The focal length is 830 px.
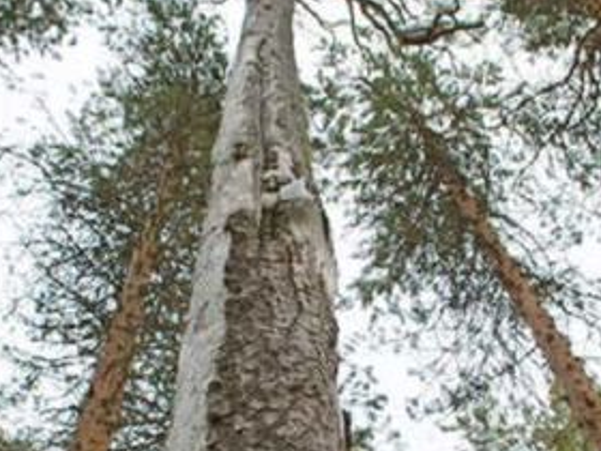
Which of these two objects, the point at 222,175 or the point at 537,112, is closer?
the point at 222,175

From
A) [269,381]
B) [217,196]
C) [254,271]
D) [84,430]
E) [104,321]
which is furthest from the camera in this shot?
[104,321]

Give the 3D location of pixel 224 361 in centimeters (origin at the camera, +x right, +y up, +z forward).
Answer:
(-18, -33, 199)

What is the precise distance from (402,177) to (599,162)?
2.00 m

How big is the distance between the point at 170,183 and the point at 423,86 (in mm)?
2699

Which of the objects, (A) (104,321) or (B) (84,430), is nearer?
(B) (84,430)

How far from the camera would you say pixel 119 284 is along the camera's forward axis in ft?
26.3

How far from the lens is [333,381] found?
2.11 meters

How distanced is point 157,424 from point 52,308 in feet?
5.22

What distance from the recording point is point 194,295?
2504mm

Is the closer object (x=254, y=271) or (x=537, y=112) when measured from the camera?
(x=254, y=271)

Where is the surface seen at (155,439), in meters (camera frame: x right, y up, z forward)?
(-1.31, -1.94, 7.43)

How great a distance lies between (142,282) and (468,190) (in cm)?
343

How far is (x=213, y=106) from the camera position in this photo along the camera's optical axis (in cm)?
839

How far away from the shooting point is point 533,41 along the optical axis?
788cm

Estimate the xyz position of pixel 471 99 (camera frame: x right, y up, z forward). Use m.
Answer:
(1.76, 1.27, 8.65)

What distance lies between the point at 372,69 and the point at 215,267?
7.22 metres

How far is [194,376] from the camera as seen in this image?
202cm

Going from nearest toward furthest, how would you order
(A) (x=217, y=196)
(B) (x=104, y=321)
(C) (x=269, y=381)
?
(C) (x=269, y=381)
(A) (x=217, y=196)
(B) (x=104, y=321)

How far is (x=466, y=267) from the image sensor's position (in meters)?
8.50

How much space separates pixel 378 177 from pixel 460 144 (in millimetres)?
892

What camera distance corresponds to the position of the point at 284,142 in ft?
11.1

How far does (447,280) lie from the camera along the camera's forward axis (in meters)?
8.64
